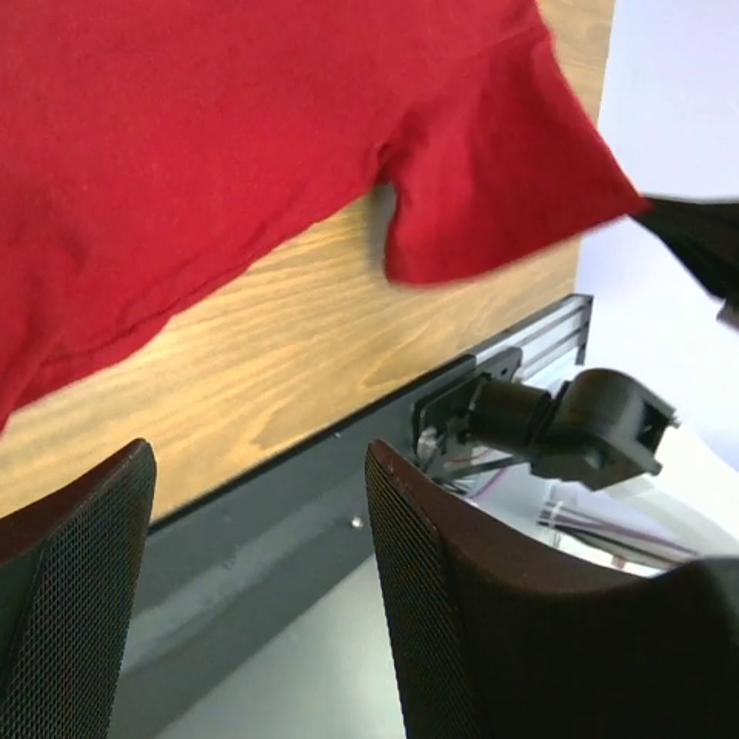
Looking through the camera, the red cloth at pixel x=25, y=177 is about 21.0 centimeters away.
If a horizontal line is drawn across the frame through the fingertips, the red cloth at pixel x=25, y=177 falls above it.
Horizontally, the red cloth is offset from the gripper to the left.
